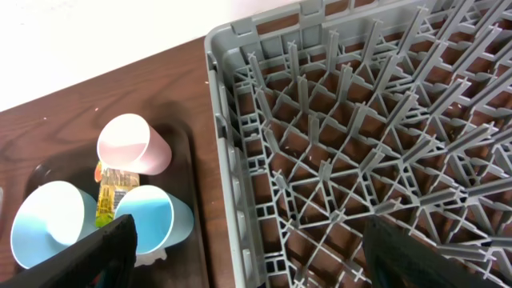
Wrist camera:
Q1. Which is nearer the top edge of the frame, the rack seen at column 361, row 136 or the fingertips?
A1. the rack seen at column 361, row 136

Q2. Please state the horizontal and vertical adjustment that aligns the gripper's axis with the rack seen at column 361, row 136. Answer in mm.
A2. right 141mm, down 64mm

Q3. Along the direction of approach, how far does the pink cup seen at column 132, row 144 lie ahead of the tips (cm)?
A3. 27.0cm

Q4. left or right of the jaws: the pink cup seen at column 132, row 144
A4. left

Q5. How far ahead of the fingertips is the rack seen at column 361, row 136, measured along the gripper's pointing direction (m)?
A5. 0.245m

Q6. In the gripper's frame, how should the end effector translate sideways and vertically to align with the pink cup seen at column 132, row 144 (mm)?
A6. left 179mm, down 88mm

